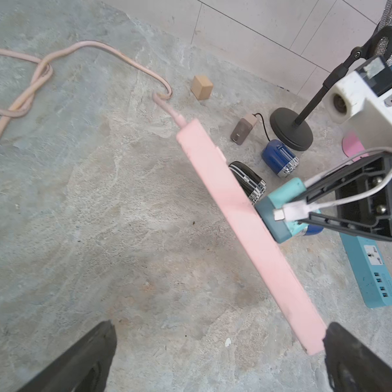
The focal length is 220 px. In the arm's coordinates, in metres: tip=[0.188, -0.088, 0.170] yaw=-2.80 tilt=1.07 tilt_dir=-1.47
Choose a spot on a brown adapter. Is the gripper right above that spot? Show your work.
Brown adapter: at (241, 127)
Spot straight below the gripper: (154, 341)
Gap right in the picture ≈ 0.102 m
Gap up in the picture ≈ 0.310 m
Picture right, in the arm's axes = (cos(yaw), sin(yaw)) = (cos(-2.80), sin(-2.80)) = (-0.942, -0.335)
Picture up, in the arm's axes = (-sin(yaw), cos(yaw)) = (0.335, -0.942)
Move = gap right × picture right + gap up × picture up = 0.102 × (-0.942, -0.335) + 0.310 × (0.335, -0.942) = (0.008, -0.326) m
New position = tip + move = (0.188, -0.088) + (0.008, -0.326) = (0.196, -0.414) m
Length of the move = √(0.008² + (-0.326)²) = 0.326 m
Lined up (within 0.02 m)? 0.326 ≥ 0.02, so no
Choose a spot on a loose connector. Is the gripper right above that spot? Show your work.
Loose connector: at (291, 213)
Spot straight below the gripper: (154, 341)
Gap right in the picture ≈ 0.076 m
Gap up in the picture ≈ 0.083 m
Picture right, in the arm's axes = (cos(yaw), sin(yaw)) = (cos(-2.80), sin(-2.80)) = (-0.942, -0.335)
Picture up, in the arm's axes = (-sin(yaw), cos(yaw)) = (0.335, -0.942)
Move = gap right × picture right + gap up × picture up = 0.076 × (-0.942, -0.335) + 0.083 × (0.335, -0.942) = (-0.044, -0.104) m
New position = tip + move = (0.188, -0.088) + (-0.044, -0.104) = (0.144, -0.192) m
Length of the move = √((-0.044)² + (-0.104)²) = 0.113 m
Lined up (within 0.02 m)? 0.113 ≥ 0.02, so no
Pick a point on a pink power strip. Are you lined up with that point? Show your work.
Pink power strip: at (237, 216)
Spot straight below the gripper: (154, 341)
Gap right in the picture ≈ 0.041 m
Gap up in the picture ≈ 0.088 m
Picture right, in the arm's axes = (cos(yaw), sin(yaw)) = (cos(-2.80), sin(-2.80)) = (-0.942, -0.335)
Picture up, in the arm's axes = (-sin(yaw), cos(yaw)) = (0.335, -0.942)
Move = gap right × picture right + gap up × picture up = 0.041 × (-0.942, -0.335) + 0.088 × (0.335, -0.942) = (-0.009, -0.097) m
New position = tip + move = (0.188, -0.088) + (-0.009, -0.097) = (0.179, -0.185) m
Length of the move = √((-0.009)² + (-0.097)²) = 0.097 m
Lined up (within 0.02 m)? 0.097 ≥ 0.02, so no
